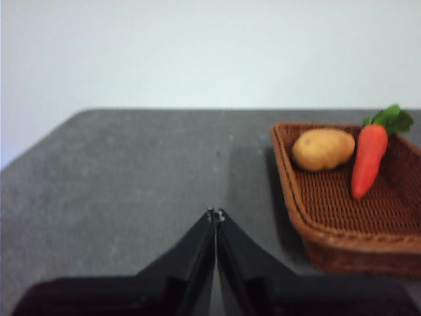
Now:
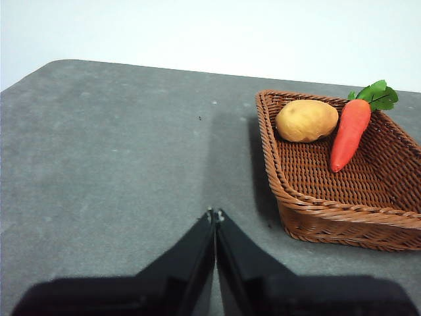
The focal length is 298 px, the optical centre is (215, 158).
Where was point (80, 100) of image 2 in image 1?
[105, 146]
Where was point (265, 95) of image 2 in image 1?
[279, 128]
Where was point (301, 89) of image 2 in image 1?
[316, 117]
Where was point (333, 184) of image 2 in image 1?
[355, 212]
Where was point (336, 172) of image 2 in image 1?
[358, 200]
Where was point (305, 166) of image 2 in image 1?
[326, 196]
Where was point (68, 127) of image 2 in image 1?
[95, 172]
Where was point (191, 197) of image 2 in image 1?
hidden
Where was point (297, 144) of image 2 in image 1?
[316, 173]
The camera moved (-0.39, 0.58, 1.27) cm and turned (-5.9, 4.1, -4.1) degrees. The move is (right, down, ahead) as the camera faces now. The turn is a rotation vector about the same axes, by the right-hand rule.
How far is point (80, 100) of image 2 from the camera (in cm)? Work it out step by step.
Same point in image 1: (105, 146)
Lens distortion: small
Corrected for the turn = (105, 146) rotated by (5.9, -4.1, 4.1) degrees = (81, 105)
Disparity in y = 105 - 100 = 5 px, too small to triangulate
Depth by eye ≈ 49.0 cm
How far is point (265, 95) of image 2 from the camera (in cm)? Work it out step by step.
Same point in image 1: (279, 128)
Lens distortion: small
Corrected for the turn = (279, 128) rotated by (5.9, -4.1, 4.1) degrees = (261, 101)
Disparity in y = 101 - 95 = 6 px, too small to triangulate
Depth by eye ≈ 45.5 cm
